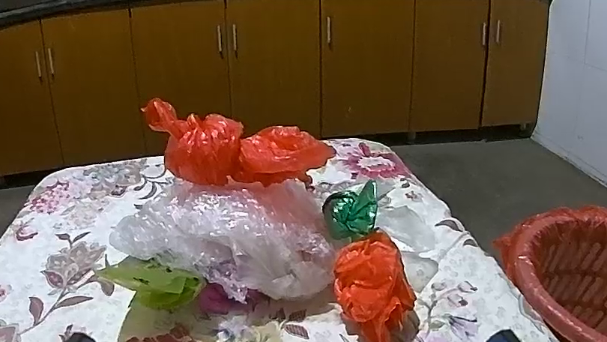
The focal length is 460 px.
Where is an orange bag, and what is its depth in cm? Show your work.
Position in the image: (373, 295)
Edges: (344, 313), (406, 280)
Apparent size = sqrt((406 - 344)^2 + (313 - 280)^2) = 70 px
Real size: about 5.5 cm
Distance = focal length * real size / apparent size = 460 * 5.5 / 70 = 36.1 cm
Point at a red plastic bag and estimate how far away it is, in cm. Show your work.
Position in the image: (273, 156)
Edges: (238, 155), (333, 155)
Apparent size = 333 - 238 = 95 px
Real size: about 8.1 cm
Distance = focal length * real size / apparent size = 460 * 8.1 / 95 = 39.2 cm
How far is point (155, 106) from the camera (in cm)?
38.6
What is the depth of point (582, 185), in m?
1.73
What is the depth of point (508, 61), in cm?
197.7
